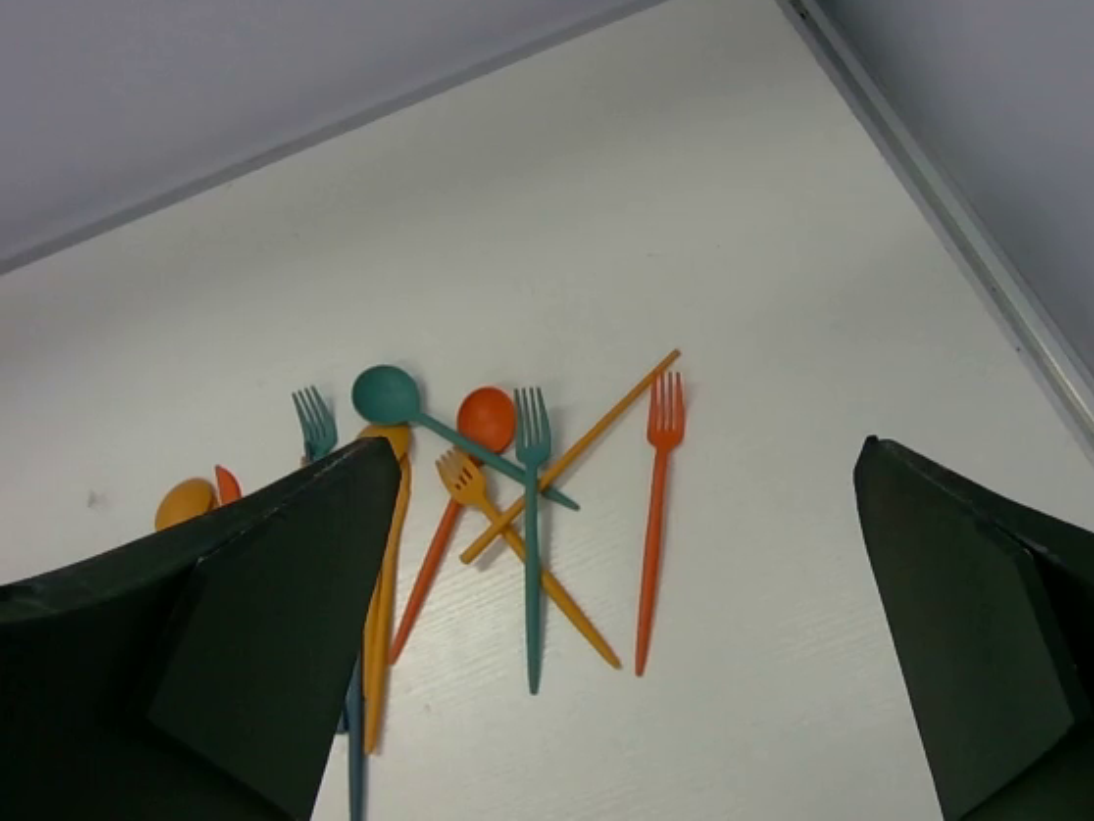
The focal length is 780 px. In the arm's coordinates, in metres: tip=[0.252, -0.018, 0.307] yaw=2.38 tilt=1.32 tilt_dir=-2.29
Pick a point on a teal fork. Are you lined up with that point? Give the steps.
Teal fork: at (534, 443)
Going straight down, the gripper lands at: (738, 635)
Gap right in the image ≈ -0.120 m
Gap up in the image ≈ 0.118 m
Image right, in the arm's axes = (cos(yaw), sin(yaw)) = (cos(2.38), sin(2.38)) = (-0.724, 0.690)
Image up, in the arm's axes = (-sin(yaw), cos(yaw)) = (-0.690, -0.724)
Move = gap right × image right + gap up × image up = -0.120 × (-0.724, 0.690) + 0.118 × (-0.690, -0.724) = (0.005, -0.168) m
Target = tip + move = (0.252, -0.018) + (0.005, -0.168) = (0.257, -0.186) m
Length of the move = √(0.005² + (-0.168)²) = 0.168 m
Lined up (within 0.02 m)? 0.168 ≥ 0.02, so no
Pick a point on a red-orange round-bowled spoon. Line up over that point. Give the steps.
Red-orange round-bowled spoon: at (485, 414)
Going straight down, the gripper lands at: (738, 635)
Gap right in the image ≈ -0.150 m
Gap up in the image ≈ 0.137 m
Image right, in the arm's axes = (cos(yaw), sin(yaw)) = (cos(2.38), sin(2.38)) = (-0.724, 0.690)
Image up, in the arm's axes = (-sin(yaw), cos(yaw)) = (-0.690, -0.724)
Move = gap right × image right + gap up × image up = -0.150 × (-0.724, 0.690) + 0.137 × (-0.690, -0.724) = (0.014, -0.203) m
Target = tip + move = (0.252, -0.018) + (0.014, -0.203) = (0.266, -0.221) m
Length of the move = √(0.014² + (-0.203)²) = 0.203 m
Already lined up (within 0.02 m)? 0.203 ≥ 0.02, so no
